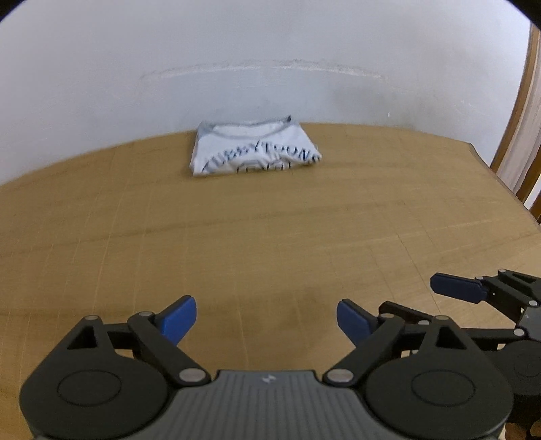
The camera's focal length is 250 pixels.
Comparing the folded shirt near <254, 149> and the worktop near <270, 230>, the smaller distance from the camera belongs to the worktop.
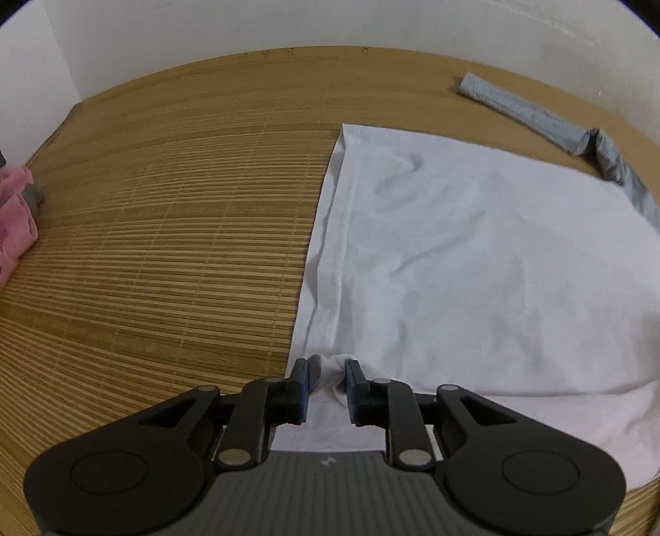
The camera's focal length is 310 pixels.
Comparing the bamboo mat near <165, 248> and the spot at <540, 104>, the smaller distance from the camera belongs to the bamboo mat near <165, 248>.
